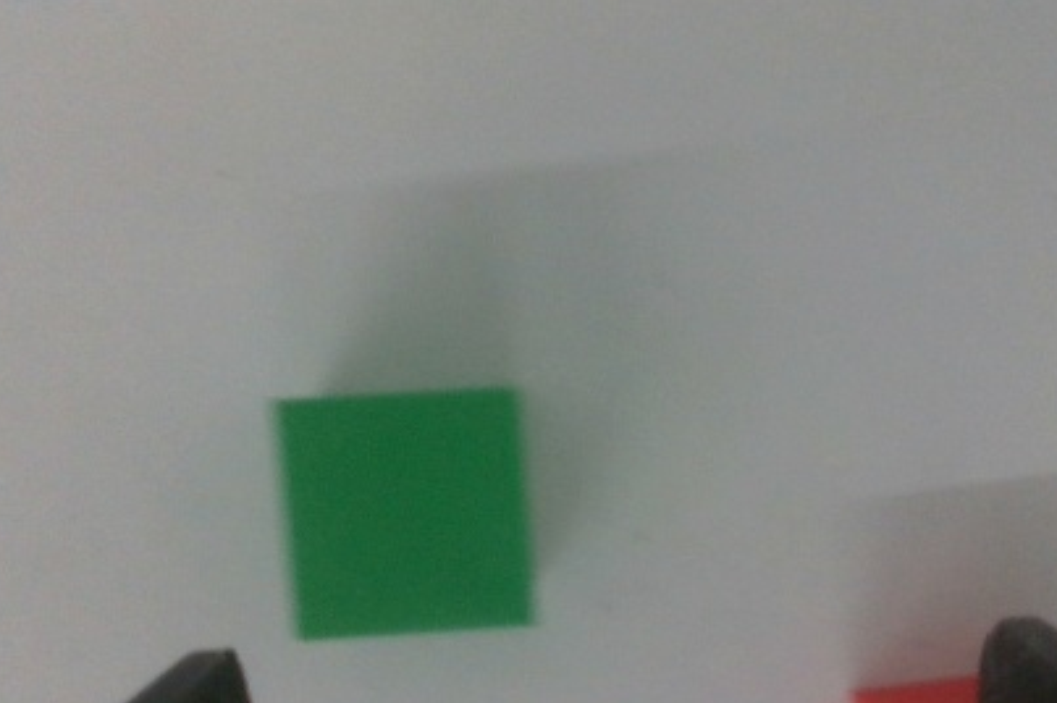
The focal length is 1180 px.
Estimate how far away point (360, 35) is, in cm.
28.2
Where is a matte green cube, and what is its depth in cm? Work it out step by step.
Position in the image: (405, 462)
Edges: (397, 395), (413, 631)
Span in pixels = √((413 - 397)² + (631 - 395)²) = 237 px
True span ≈ 4.7 cm
Distance = focal length × true span / span in pixels = 1180 × 4.7 / 237 = 23.4 cm
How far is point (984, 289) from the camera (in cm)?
28.8
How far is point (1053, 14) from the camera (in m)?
0.29
